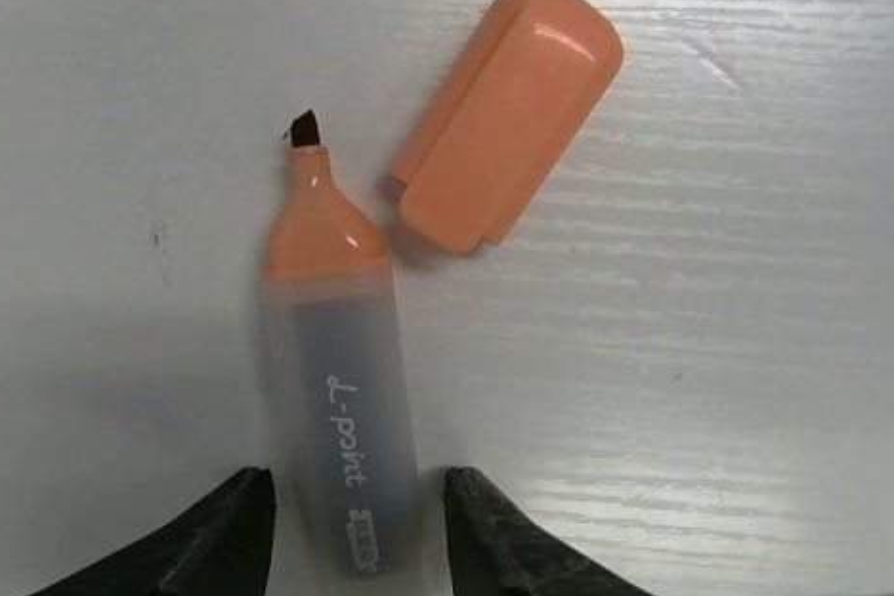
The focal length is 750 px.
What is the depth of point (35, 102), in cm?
13.5
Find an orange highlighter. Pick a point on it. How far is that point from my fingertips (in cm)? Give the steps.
Where the fingertips would meet: at (352, 480), depth ~ 14.9 cm
Orange highlighter: at (327, 272), depth ~ 13.3 cm
Forward = object depth - fingertip depth = 13.3 - 14.9 = -1.6 cm
Right of the fingertips ~ -0.4 cm
Down from the fingertips ~ -3.9 cm
Straight-line distance = sqrt(forward**2 + right**2 + down**2) = sqrt((-1.6)**2 + (-0.4)**2 + (-3.9)**2) = 4.2 cm
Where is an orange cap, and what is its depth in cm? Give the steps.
Location: (539, 62)
Edges: (445, 78), (561, 155)
Span in the image = sqrt((561 - 445)**2 + (155 - 78)**2) = 139 px
Actual span ~ 2.4 cm
Distance = focal length * actual span / span in the image = 750 * 2.4 / 139 = 12.9 cm
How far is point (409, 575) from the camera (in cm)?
15.0
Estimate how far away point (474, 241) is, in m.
0.13
